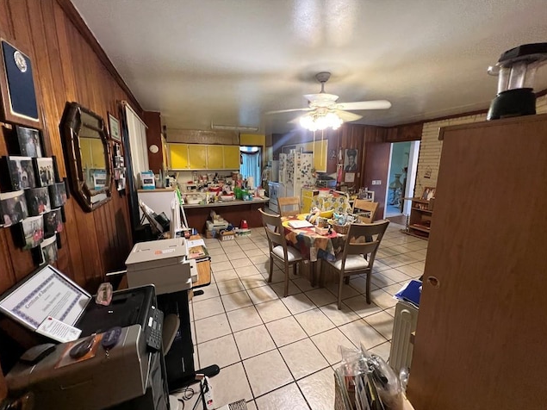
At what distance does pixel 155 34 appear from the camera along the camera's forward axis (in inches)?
58.1

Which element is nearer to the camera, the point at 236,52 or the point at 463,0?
the point at 463,0

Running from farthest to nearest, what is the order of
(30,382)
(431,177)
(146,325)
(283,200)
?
(431,177) → (283,200) → (146,325) → (30,382)

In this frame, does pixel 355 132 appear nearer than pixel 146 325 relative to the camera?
No

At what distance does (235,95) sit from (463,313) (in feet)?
9.58

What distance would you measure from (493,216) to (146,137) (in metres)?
4.53

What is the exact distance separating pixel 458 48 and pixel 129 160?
128 inches

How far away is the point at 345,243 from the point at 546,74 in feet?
8.45

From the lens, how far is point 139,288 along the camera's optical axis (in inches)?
43.5

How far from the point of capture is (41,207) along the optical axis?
2.74 ft

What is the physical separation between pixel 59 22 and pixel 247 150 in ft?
19.2

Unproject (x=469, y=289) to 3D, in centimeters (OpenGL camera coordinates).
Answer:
(75, -32, -84)

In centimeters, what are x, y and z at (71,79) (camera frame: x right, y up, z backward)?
(-115, 71, -125)

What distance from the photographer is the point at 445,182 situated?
0.87 meters

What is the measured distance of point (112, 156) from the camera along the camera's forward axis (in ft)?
6.34

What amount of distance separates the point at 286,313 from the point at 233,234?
2.41m

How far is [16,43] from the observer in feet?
2.58

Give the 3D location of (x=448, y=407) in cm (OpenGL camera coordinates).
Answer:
(76, -88, -96)

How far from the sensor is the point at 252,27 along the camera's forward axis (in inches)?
55.0

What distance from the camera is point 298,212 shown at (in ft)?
11.7

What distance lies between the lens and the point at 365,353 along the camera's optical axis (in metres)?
1.16

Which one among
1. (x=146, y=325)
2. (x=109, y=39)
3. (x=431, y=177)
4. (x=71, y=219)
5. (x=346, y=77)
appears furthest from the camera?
(x=431, y=177)

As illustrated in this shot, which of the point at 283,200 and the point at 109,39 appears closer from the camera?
the point at 109,39
